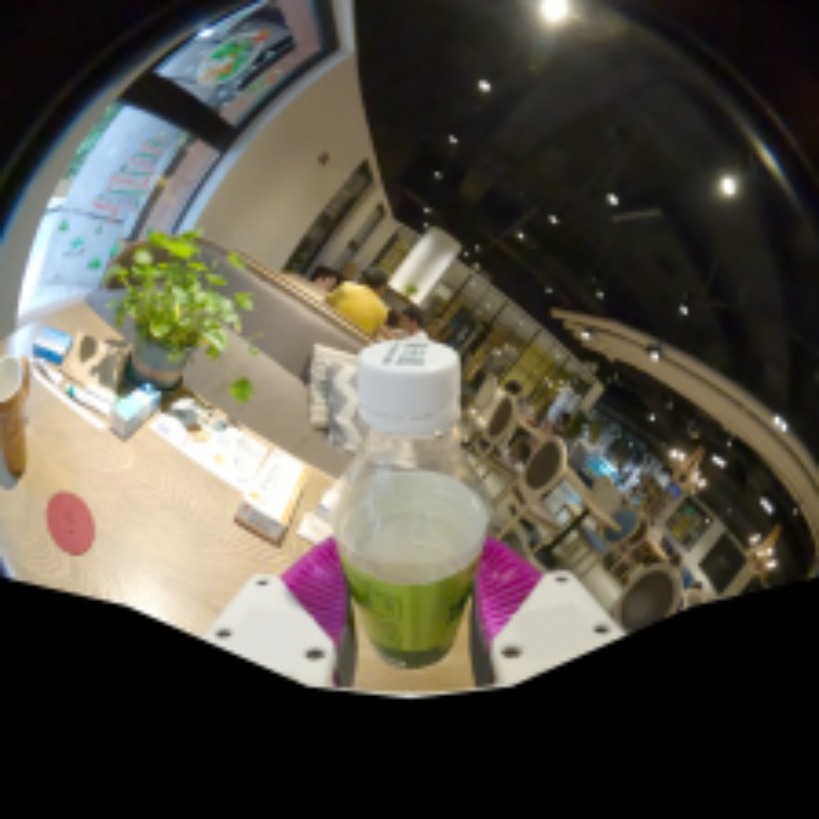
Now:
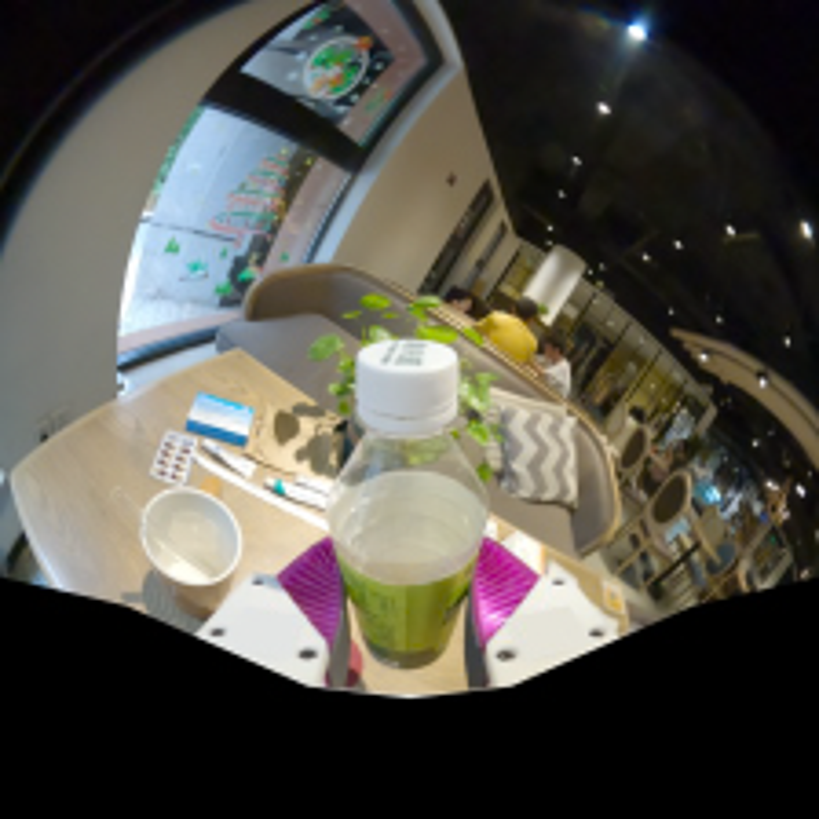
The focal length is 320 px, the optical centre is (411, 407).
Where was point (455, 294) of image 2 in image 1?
[320, 272]
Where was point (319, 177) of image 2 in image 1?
[193, 157]
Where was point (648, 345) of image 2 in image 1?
[527, 326]
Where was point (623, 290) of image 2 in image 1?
[499, 271]
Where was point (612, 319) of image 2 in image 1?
[488, 301]
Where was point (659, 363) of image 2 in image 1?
[538, 342]
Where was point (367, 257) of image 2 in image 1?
[227, 232]
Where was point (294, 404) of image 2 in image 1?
[106, 338]
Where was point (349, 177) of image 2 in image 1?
[217, 156]
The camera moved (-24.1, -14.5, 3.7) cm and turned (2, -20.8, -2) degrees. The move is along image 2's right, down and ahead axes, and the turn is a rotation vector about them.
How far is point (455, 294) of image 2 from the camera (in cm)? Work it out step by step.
Same point in image 1: (320, 272)
Lens distortion: too large to triangulate
Estimated depth ≈ 382.1 cm
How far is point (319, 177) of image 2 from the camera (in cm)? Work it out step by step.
Same point in image 1: (193, 157)
Lens distortion: too large to triangulate
Estimated depth ≈ 119.8 cm
